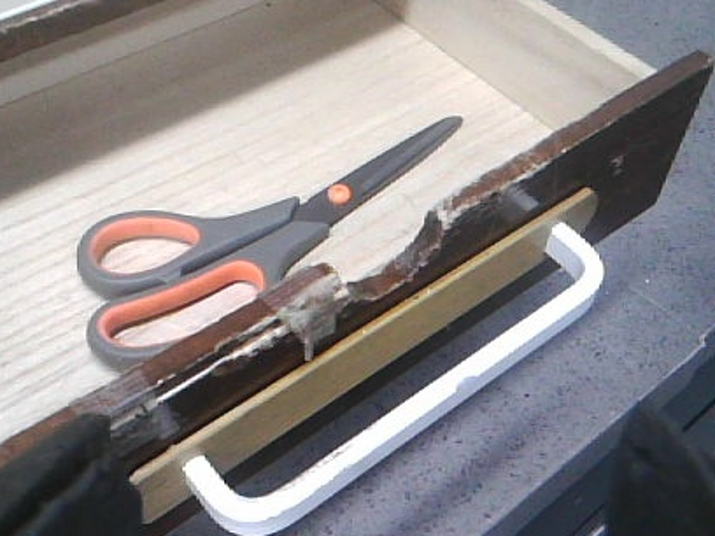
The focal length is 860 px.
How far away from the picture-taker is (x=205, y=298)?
33.6 centimetres

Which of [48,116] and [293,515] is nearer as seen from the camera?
[293,515]

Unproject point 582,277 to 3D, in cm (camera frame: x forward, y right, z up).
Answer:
(30.3, 8.0, -0.3)

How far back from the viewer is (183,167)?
38.7cm

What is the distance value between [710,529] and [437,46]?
38.7cm

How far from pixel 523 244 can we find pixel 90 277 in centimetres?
16.5

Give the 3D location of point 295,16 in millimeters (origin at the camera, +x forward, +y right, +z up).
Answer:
(463, -33, 134)

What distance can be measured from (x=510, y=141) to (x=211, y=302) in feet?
0.518

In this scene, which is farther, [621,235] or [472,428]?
[621,235]

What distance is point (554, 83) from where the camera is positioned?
0.388 meters

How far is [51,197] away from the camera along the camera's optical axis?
14.72 inches

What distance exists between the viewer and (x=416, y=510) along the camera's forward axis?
1.324ft

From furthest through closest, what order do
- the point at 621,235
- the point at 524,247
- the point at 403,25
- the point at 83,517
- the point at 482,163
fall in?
the point at 621,235, the point at 403,25, the point at 482,163, the point at 524,247, the point at 83,517

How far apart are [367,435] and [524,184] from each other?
3.93 inches

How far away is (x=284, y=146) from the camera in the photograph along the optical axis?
1.301 feet

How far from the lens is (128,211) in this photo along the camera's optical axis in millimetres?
369

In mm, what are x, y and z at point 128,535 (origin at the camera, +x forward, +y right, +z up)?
(107, -28, -33)

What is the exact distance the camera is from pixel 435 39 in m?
0.444

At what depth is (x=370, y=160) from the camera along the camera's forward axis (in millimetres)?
390

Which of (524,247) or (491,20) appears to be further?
(491,20)

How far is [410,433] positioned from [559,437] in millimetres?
184

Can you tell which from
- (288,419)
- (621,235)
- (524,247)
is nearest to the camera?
(288,419)

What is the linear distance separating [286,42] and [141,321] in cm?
18.7
